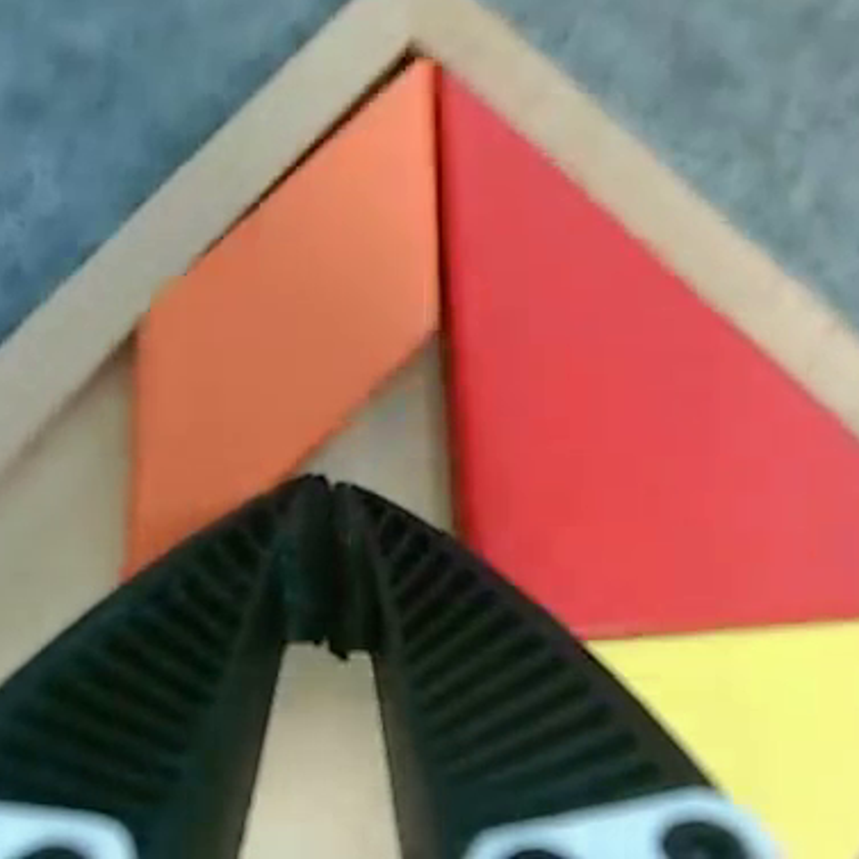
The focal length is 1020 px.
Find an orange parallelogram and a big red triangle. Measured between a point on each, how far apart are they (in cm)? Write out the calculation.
Orange parallelogram: at (288, 313), depth ≈ 12.0 cm
Big red triangle: at (643, 379), depth ≈ 12.4 cm
Offset in the image plane ≈ 4.3 cm
Depth offset = 12.4 - 12.0 = 0.4 cm
Total distance = √(offset in the image plane² + depth offset²) = √(4.3² + 0.4²) = 4.3 cm
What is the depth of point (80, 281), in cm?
12.0
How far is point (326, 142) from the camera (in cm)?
12.8
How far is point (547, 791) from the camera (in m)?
0.079
